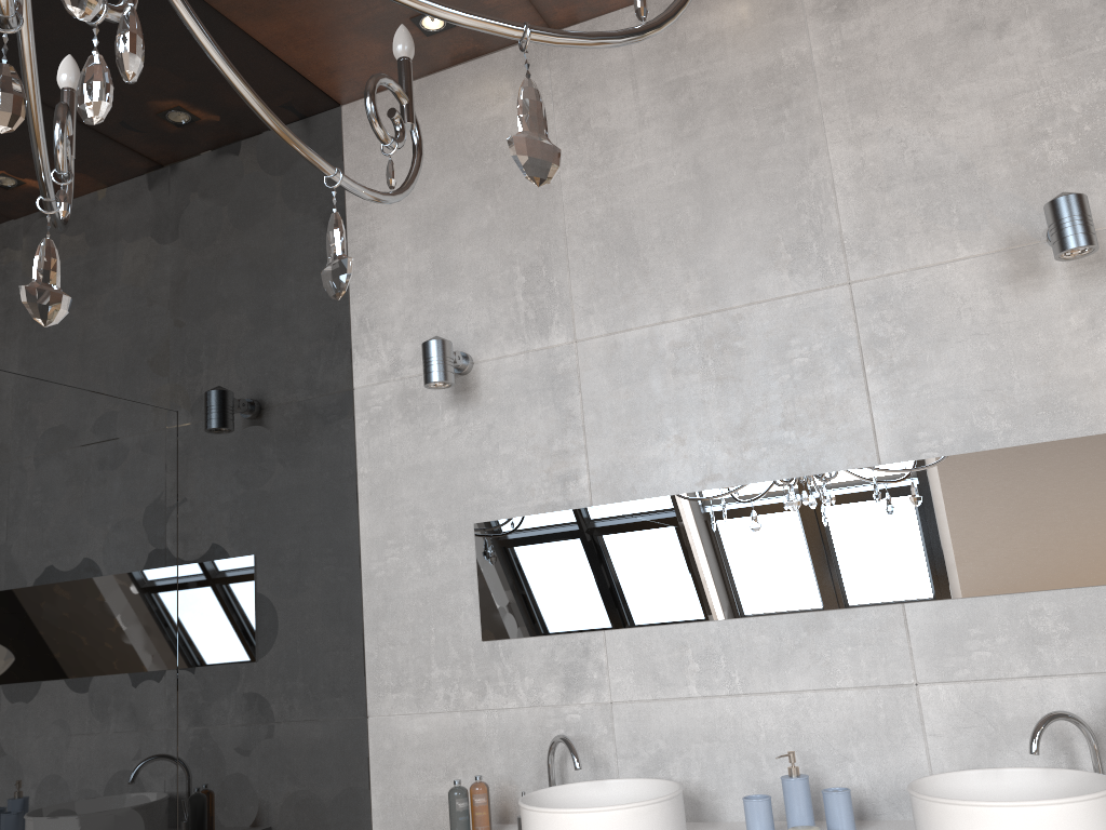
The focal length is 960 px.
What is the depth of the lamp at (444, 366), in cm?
316.8
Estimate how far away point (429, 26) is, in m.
3.236
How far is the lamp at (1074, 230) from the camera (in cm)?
248.2
